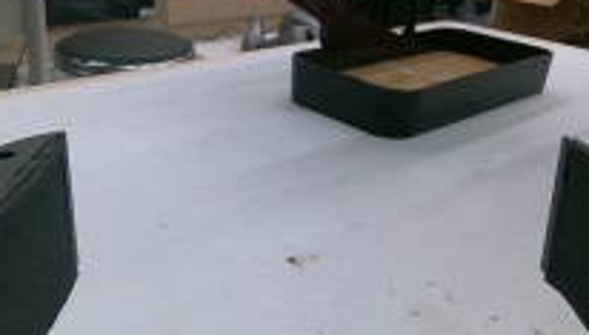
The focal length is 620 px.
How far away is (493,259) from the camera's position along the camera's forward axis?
0.26 metres

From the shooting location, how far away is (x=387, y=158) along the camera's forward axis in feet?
1.14

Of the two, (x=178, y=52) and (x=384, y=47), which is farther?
(x=178, y=52)

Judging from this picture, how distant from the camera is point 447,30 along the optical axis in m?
0.54

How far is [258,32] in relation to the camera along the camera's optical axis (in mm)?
2906

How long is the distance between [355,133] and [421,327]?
17.8cm

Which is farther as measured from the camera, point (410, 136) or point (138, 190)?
point (410, 136)

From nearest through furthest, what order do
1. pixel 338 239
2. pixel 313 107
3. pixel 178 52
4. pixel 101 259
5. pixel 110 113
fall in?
pixel 101 259 < pixel 338 239 < pixel 110 113 < pixel 313 107 < pixel 178 52

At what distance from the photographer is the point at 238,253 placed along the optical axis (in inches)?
9.76

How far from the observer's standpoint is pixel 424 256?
25.8cm

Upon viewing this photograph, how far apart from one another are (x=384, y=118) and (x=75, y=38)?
1.19 metres

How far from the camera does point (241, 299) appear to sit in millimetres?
221

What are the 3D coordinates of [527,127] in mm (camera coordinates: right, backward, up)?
(150, -413, 26)

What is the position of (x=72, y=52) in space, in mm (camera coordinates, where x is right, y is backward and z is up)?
(-479, -1300, 247)

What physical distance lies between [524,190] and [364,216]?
94 mm

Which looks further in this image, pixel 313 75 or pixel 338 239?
pixel 313 75

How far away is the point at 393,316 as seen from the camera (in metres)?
0.22

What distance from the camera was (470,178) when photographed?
1.093 feet

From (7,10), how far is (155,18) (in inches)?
44.66

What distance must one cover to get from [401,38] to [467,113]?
0.328 feet

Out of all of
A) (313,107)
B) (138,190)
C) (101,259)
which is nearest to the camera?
(101,259)

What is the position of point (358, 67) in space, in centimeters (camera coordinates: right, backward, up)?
(4.7, -47.0, 7.6)

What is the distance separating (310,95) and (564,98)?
0.684ft
